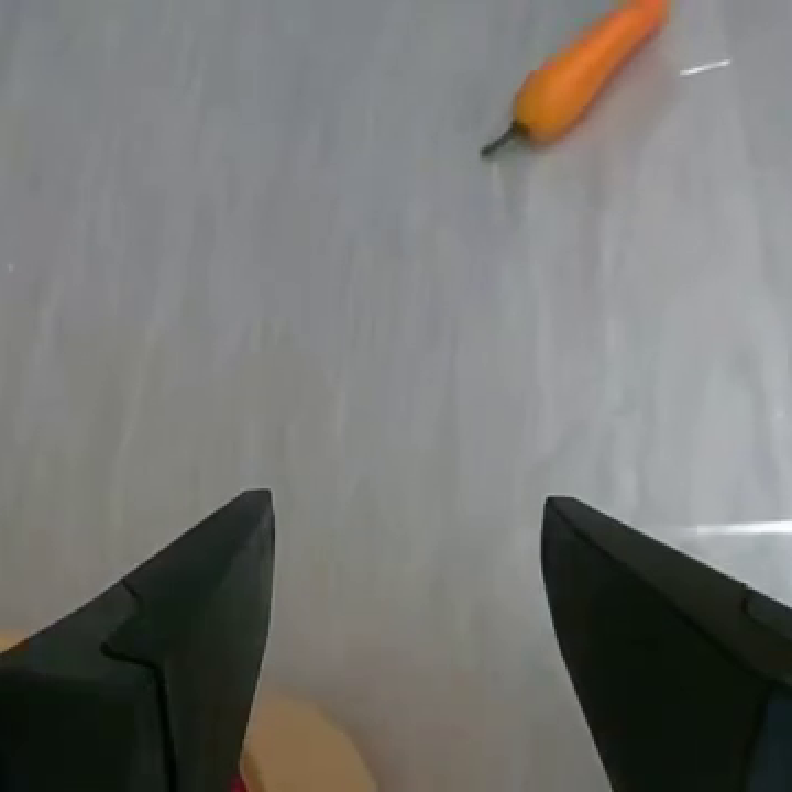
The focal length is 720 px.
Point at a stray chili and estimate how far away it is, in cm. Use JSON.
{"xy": [588, 69], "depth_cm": 19.4}
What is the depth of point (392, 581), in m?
0.18
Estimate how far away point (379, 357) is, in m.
0.20
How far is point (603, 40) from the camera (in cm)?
19.5
